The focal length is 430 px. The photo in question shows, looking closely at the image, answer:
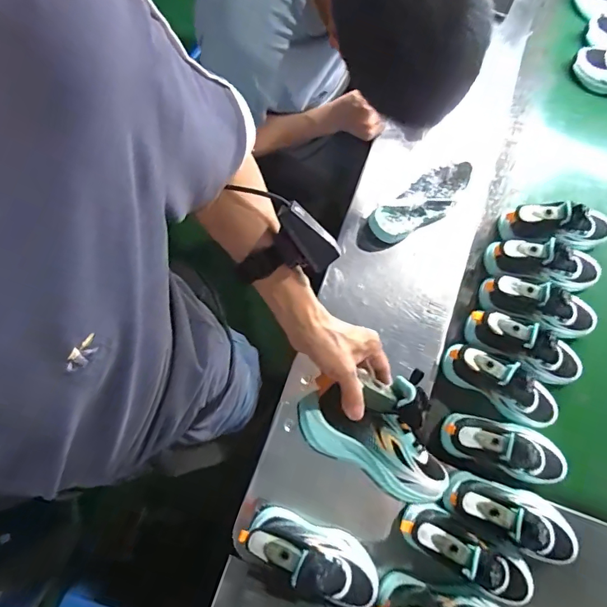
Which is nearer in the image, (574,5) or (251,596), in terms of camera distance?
(251,596)

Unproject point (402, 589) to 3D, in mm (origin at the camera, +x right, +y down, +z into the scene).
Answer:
(146, 419, 667)

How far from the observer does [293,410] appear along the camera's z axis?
740mm

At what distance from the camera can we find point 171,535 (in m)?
1.392

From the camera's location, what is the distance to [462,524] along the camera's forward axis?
0.674m

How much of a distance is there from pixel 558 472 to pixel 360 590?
0.366 m

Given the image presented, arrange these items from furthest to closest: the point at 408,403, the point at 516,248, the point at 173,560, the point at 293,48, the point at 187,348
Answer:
the point at 173,560
the point at 516,248
the point at 293,48
the point at 408,403
the point at 187,348

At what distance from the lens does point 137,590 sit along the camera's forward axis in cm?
125.0

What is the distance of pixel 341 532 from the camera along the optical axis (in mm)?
703

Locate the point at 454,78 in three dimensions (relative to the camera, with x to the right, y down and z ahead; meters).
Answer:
(0.190, -0.283, 0.523)

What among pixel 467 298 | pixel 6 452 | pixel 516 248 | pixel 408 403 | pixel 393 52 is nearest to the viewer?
pixel 6 452

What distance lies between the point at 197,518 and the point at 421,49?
145.8 cm

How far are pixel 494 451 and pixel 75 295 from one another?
0.657 m

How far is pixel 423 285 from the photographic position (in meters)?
0.785

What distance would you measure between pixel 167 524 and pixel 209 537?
5.41 inches

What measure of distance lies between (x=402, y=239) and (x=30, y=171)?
687mm

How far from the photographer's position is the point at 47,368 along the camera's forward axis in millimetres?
235

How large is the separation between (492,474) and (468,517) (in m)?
0.095

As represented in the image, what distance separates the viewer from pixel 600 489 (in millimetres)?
798

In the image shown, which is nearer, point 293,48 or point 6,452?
point 6,452

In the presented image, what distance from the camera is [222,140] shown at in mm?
341

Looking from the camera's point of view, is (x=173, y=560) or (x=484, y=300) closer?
(x=484, y=300)

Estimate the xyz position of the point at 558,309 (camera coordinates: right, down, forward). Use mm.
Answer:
(422, 8, 714)
